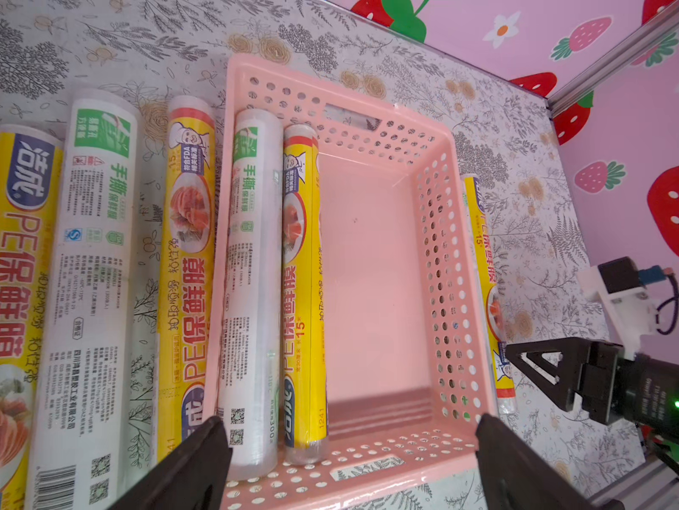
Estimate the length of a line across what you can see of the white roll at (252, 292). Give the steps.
True span ≈ 29.2 cm
Endpoints: (245, 478), (260, 109)
Apparent span = sqrt((260 - 245)^2 + (478 - 109)^2) = 369 px
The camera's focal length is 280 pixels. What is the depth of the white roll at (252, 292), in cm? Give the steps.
Distance = focal length * true span / apparent span = 280 * 29.2 / 369 = 22.2 cm
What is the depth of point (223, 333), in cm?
23.1
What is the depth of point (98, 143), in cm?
21.4
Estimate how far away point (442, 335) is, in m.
0.33
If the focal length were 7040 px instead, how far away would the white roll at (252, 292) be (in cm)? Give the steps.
Distance = focal length * true span / apparent span = 7040 * 29.2 / 369 = 557.1 cm
